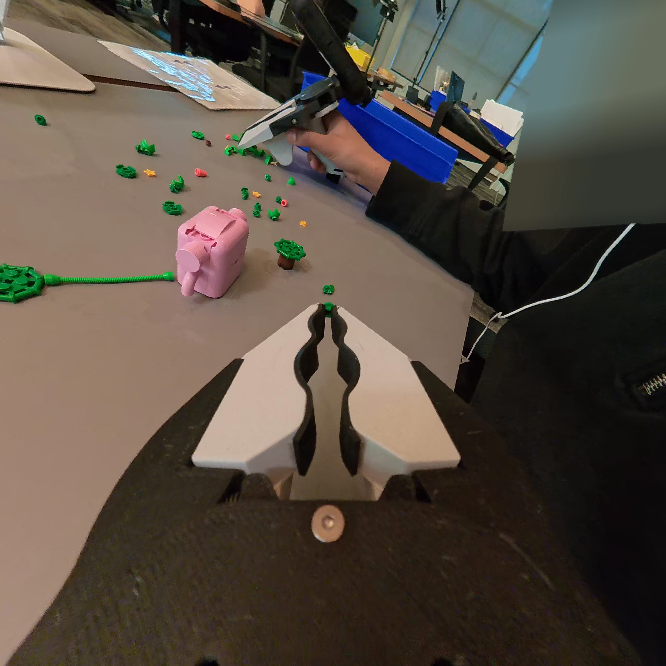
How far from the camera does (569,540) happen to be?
0.523 feet

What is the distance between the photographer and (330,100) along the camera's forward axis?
35.9 cm

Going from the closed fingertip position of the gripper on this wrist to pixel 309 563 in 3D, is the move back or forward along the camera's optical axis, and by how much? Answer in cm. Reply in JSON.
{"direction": "back", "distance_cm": 10.7}

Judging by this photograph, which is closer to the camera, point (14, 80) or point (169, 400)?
point (169, 400)

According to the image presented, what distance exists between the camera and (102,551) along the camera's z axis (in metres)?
0.050

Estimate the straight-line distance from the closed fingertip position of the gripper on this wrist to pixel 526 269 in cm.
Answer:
34.1

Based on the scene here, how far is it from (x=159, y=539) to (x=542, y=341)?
304 millimetres

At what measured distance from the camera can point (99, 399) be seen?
0.144 m

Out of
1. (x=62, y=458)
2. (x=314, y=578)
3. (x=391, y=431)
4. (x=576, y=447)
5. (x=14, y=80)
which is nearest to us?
(x=314, y=578)

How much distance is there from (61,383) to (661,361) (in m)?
0.351

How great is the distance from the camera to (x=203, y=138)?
1.260 ft

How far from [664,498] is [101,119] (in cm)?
56.8

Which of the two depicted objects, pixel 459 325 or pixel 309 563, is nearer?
pixel 309 563

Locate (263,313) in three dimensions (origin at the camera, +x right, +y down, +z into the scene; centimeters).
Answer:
(-5.7, -1.6, 22.6)

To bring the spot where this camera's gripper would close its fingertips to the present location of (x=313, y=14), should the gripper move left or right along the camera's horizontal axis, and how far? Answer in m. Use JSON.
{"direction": "left", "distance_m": 0.022}

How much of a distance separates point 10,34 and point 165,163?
0.288 m

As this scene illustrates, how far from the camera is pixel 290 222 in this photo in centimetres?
33.5

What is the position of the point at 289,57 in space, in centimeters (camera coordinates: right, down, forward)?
(-33.3, -210.8, 214.0)

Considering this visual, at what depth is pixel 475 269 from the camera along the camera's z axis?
0.405m

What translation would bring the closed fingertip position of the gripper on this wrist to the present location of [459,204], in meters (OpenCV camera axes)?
(0.177, -0.165, 0.238)

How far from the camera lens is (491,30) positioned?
4875 millimetres

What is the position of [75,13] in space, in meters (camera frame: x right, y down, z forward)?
(-2.429, -3.007, 2.632)

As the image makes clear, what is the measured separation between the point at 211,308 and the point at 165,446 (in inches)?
6.20

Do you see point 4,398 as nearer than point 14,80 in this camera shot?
Yes

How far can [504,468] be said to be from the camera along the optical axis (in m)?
0.063

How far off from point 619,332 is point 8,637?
13.89 inches

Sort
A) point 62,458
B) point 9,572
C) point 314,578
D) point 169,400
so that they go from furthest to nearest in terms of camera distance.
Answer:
point 169,400 > point 62,458 > point 9,572 > point 314,578
